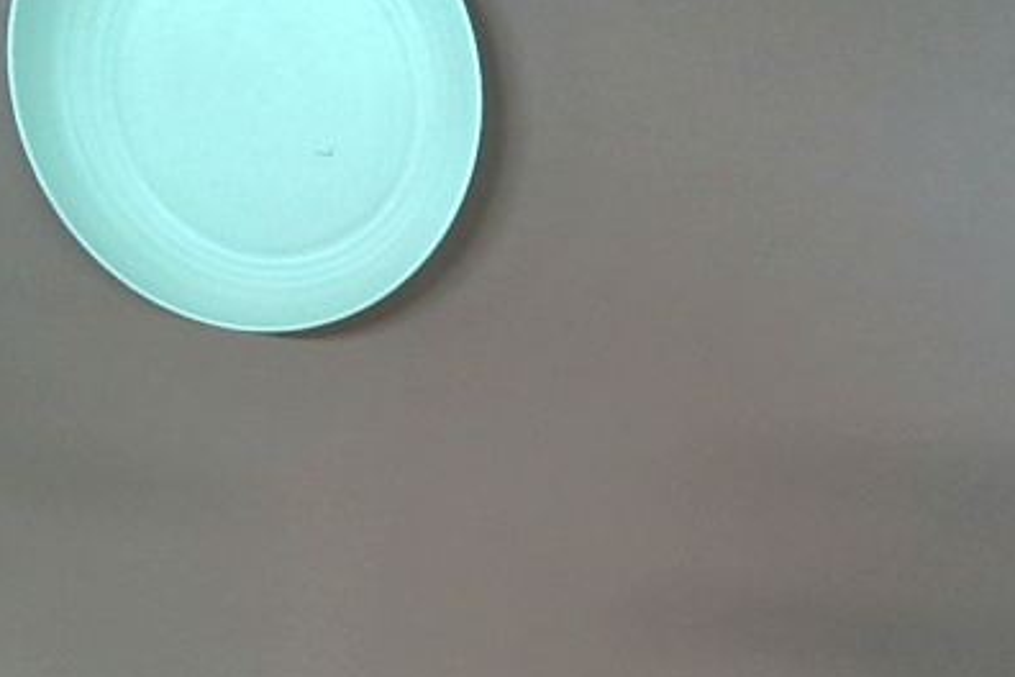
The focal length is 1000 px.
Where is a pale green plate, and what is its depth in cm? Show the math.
Location: (244, 93)
Endpoints: (11, 101), (483, 101)
Size in the image = 483 - 11 = 472 px
Physical size ≈ 22.8 cm
Distance = focal length * physical size / size in the image = 1000 * 22.8 / 472 = 48.3 cm
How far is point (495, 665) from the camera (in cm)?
58.8
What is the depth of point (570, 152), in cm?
49.6
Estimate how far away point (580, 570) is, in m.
0.567
